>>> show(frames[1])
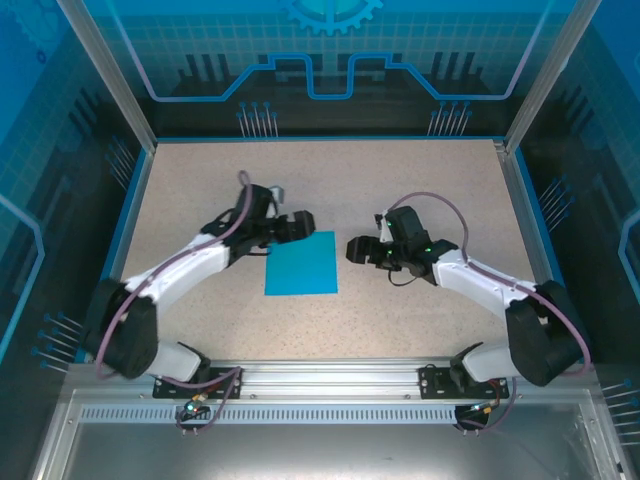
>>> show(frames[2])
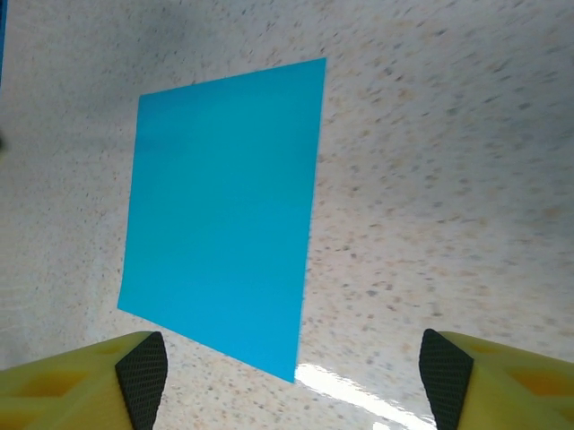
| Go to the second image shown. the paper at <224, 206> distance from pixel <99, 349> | 6.7 inches. |
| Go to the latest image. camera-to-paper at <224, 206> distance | 9.5 inches. |
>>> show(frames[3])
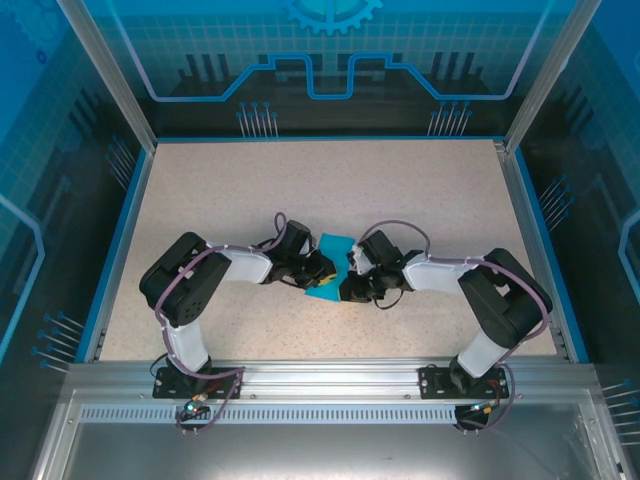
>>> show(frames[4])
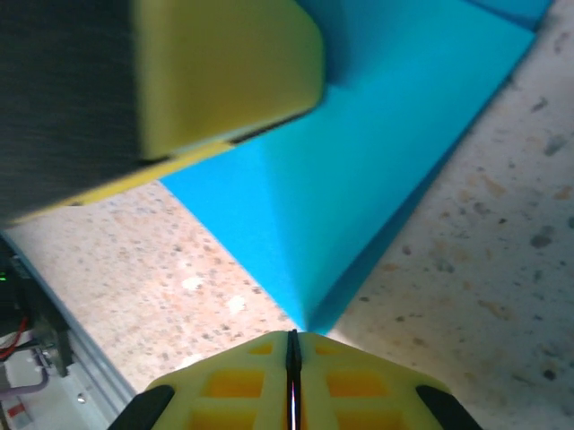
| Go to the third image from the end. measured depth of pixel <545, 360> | 2.8 inches. |
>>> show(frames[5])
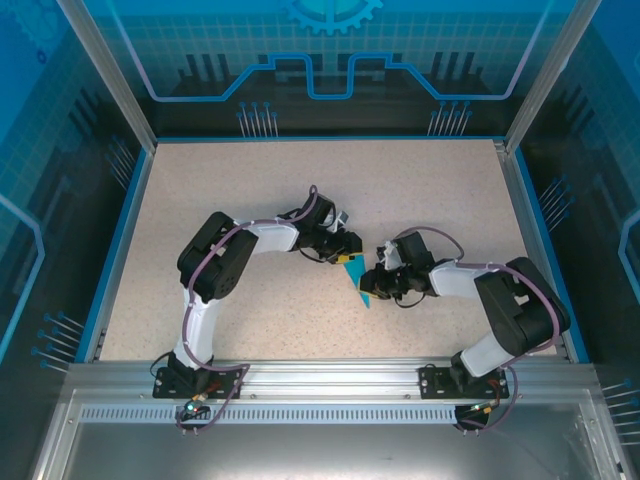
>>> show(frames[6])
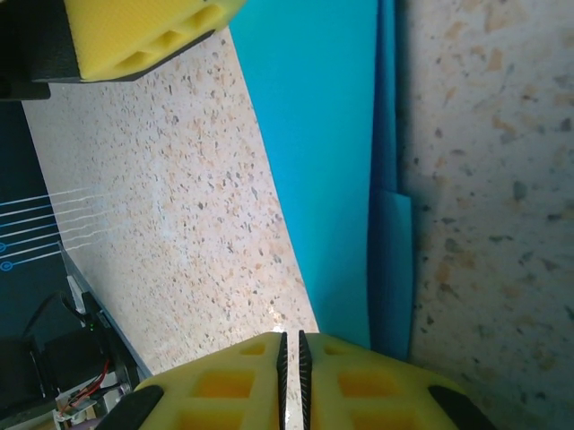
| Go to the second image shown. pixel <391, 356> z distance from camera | 6.8 inches. |
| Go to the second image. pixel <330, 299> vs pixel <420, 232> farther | Pixel <330, 299>. |
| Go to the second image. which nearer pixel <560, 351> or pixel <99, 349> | Pixel <99, 349>. |
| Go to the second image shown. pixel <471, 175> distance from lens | 6.1 inches. |
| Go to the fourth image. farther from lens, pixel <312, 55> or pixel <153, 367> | Pixel <153, 367>. |
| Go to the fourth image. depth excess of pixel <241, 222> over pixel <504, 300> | 1.8 inches. |
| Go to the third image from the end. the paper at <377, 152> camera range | 3.1 inches. |
